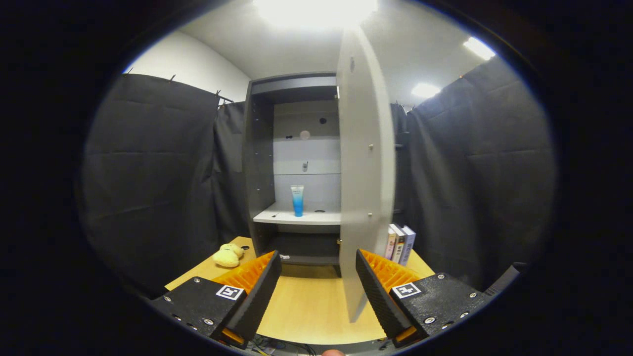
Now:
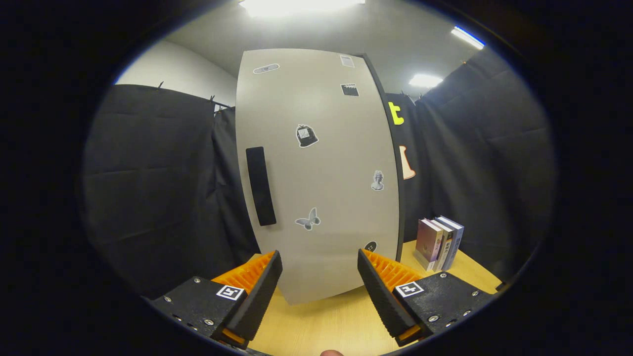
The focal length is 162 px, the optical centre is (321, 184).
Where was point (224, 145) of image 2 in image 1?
[223, 136]
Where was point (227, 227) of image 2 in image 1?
[217, 210]
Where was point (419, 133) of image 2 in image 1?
[405, 144]
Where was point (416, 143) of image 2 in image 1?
[400, 152]
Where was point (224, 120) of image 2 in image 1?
[226, 114]
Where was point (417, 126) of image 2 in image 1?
[404, 137]
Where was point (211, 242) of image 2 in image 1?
[201, 222]
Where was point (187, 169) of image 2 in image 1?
[188, 156]
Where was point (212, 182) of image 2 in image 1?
[209, 168]
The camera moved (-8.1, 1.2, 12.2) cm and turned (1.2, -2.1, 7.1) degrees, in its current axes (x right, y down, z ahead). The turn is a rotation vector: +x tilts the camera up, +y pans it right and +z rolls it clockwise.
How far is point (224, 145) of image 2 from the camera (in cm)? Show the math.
In image 1: (223, 136)
Lens distortion: too large to triangulate
Depth ~ 98.3 cm
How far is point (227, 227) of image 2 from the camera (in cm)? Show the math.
In image 1: (217, 210)
Lens distortion: too large to triangulate
Depth ~ 92.6 cm
